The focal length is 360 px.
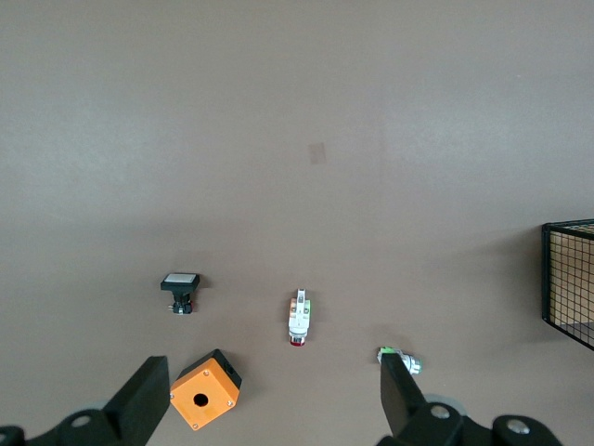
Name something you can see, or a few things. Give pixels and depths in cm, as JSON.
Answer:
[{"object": "red button", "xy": [300, 319], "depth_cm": 53.3}]

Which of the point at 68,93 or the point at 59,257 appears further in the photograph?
the point at 59,257

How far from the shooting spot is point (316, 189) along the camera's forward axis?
538 mm

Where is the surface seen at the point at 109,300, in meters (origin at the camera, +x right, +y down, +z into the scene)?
(-0.300, 0.116, 0.565)

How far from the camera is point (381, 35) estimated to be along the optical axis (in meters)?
0.505

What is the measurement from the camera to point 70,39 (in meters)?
0.507

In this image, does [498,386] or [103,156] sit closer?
[103,156]

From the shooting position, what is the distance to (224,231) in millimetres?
548

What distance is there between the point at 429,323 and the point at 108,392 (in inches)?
21.11

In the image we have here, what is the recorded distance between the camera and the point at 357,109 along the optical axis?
0.520m

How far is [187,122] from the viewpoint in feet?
1.719

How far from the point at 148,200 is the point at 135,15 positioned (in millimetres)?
260

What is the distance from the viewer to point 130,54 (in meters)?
0.510

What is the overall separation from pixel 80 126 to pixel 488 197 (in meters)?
0.617

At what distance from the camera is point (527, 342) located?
573 millimetres

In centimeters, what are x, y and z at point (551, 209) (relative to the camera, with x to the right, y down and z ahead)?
(38.3, -2.7, 54.2)

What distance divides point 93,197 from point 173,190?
0.403ft

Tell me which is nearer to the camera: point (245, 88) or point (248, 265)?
point (245, 88)
